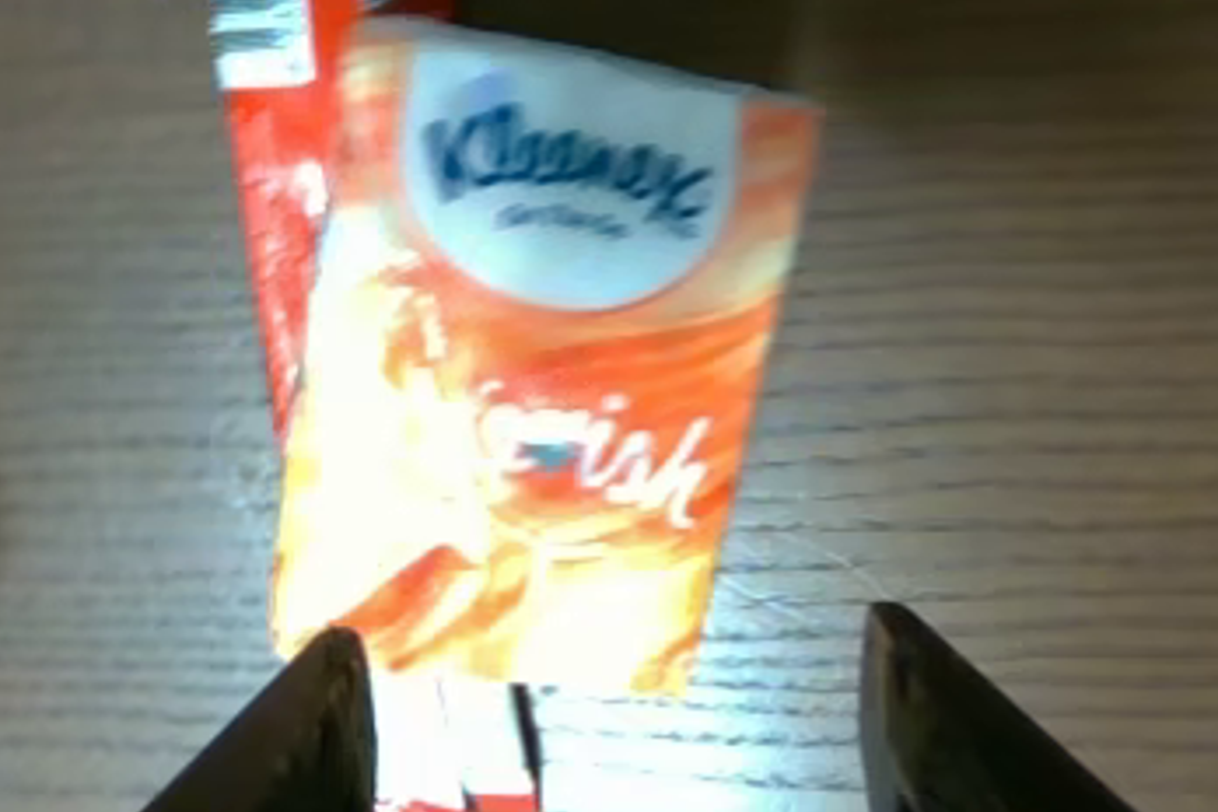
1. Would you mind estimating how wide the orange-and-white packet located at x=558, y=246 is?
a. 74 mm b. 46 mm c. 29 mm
b
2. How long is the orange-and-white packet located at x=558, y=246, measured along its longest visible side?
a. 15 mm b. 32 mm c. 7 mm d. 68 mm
d
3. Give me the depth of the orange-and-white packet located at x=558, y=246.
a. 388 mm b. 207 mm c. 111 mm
c
